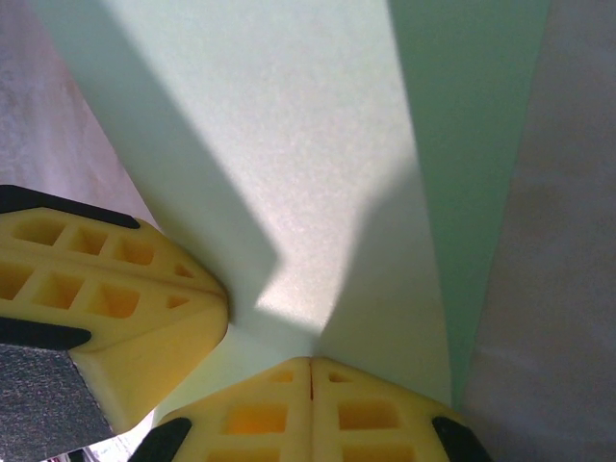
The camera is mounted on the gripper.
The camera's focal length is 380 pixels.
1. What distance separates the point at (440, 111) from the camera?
approximately 5.8 cm
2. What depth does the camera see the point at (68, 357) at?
approximately 7.7 cm
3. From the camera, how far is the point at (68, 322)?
approximately 8.2 cm
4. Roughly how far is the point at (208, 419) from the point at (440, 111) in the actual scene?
approximately 6.3 cm
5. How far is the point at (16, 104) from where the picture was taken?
approximately 21.3 cm
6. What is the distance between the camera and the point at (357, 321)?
approximately 7.9 cm
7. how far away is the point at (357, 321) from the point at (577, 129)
approximately 5.1 cm
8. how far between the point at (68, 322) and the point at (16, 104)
approximately 19.7 cm
